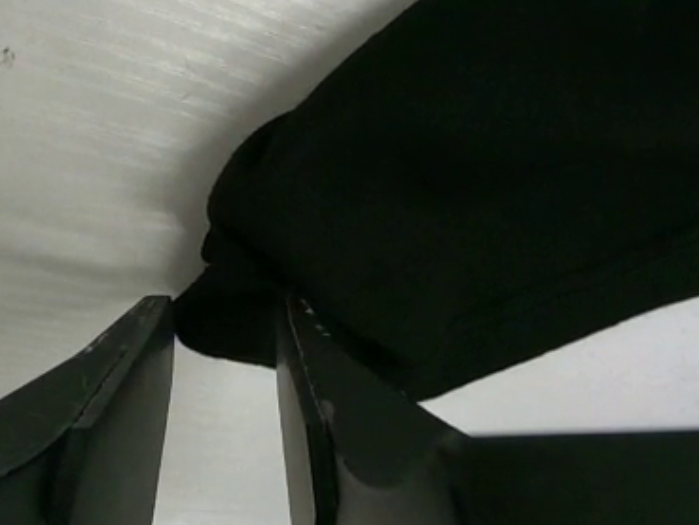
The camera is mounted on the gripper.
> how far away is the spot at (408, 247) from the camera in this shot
The depth is 6.8 in.
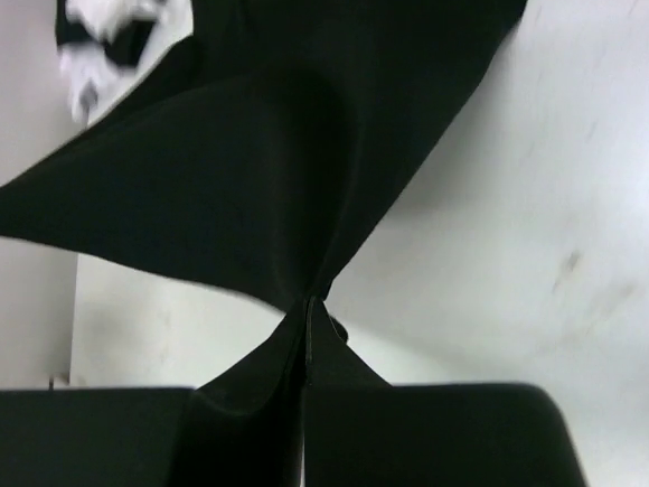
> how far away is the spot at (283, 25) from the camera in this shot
The depth is 16.1 in.
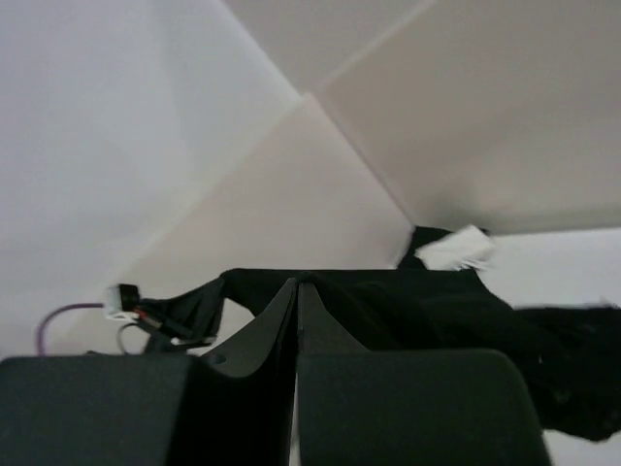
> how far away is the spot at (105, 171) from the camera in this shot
The depth is 32.3 in.
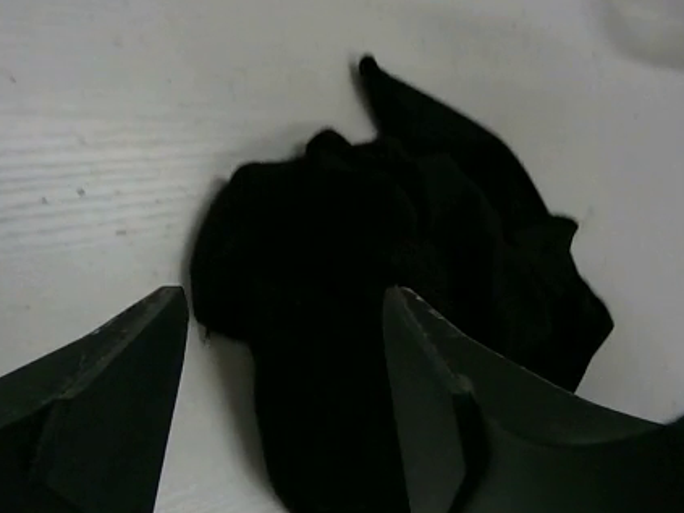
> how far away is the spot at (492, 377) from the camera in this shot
The depth is 3.6 in.
